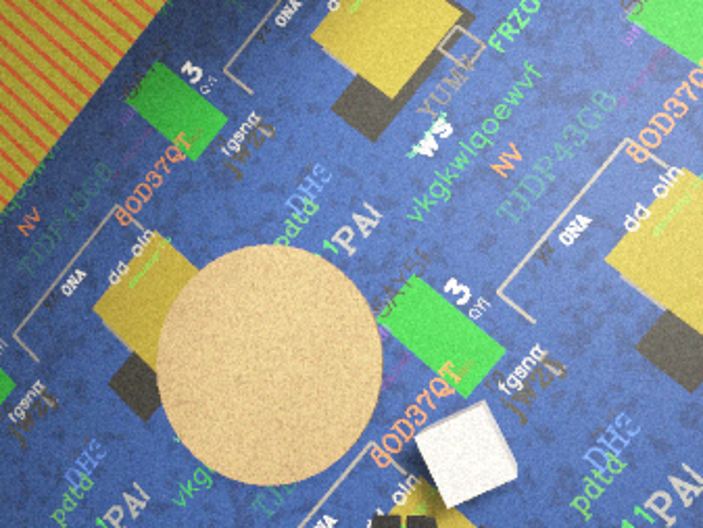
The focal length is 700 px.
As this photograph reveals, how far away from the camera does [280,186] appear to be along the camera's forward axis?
0.316 m

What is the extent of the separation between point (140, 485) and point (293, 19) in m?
0.225

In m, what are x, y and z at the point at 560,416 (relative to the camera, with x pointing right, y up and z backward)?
(0.084, -0.061, -0.279)

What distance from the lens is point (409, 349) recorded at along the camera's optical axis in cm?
29.5

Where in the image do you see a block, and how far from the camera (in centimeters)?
(466,453), 25.9 centimeters

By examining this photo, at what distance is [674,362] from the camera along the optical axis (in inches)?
10.68

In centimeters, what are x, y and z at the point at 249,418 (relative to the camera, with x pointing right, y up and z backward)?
(-4.4, -6.7, -30.5)

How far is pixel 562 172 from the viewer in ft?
0.946

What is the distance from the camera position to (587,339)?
0.917 ft

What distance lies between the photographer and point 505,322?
0.287 m

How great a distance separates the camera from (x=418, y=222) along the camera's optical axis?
0.300 metres

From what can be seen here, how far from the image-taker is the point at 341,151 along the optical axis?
0.311 metres

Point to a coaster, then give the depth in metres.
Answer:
(270, 364), 0.305 metres
